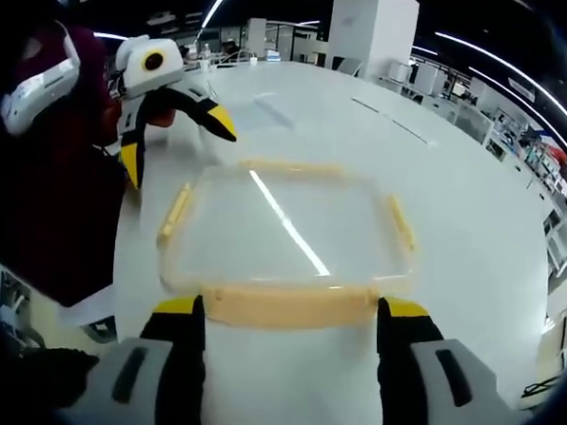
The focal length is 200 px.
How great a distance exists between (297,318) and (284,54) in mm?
7449

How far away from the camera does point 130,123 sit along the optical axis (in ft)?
0.524

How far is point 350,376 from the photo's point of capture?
93 millimetres

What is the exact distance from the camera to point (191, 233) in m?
0.166

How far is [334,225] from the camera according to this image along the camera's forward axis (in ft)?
0.592

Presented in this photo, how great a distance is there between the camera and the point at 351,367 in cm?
9.8

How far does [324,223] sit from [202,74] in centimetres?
116.9

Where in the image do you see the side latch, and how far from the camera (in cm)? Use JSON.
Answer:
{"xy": [173, 214], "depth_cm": 17.8}

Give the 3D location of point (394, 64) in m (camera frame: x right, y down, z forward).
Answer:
(1.631, -2.240, 2.055)

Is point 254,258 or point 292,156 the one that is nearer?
point 254,258

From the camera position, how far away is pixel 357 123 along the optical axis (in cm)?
37.2

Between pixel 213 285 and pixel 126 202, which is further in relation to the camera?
pixel 126 202

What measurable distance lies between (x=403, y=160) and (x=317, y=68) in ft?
4.026

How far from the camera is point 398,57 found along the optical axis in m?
2.254

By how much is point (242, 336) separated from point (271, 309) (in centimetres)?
2.8

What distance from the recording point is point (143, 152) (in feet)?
0.565

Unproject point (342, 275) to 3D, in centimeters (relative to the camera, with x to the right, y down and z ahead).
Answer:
(4.5, 4.9, 14.7)

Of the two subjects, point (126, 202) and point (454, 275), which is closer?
point (454, 275)

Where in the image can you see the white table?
[470,209]
